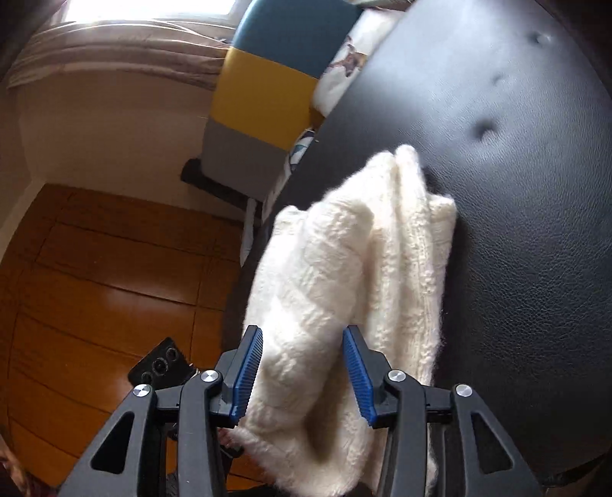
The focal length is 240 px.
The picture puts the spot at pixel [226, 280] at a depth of 155 centimeters.
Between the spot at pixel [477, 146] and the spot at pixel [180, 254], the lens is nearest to the spot at pixel [477, 146].
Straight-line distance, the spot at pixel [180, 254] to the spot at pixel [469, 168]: 166 centimeters.
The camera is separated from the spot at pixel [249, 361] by 9 centimeters.
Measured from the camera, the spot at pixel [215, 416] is 6 centimeters away.
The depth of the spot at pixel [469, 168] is 12 centimeters.
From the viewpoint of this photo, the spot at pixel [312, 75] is 72 centimeters away.
